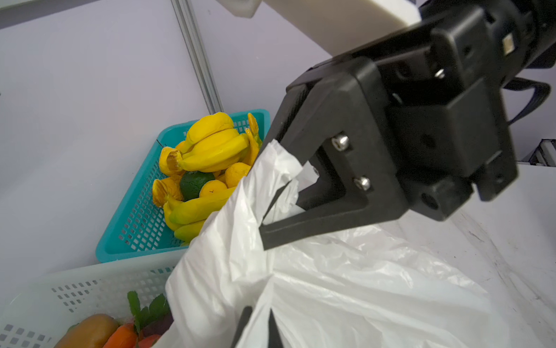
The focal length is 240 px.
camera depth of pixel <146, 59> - 49.4 cm
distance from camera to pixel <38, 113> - 33.1 cm
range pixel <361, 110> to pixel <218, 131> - 40.3 cm
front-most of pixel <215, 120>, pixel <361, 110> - pixel <361, 110>
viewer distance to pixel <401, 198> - 11.1 cm
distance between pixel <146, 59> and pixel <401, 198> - 56.1 cm
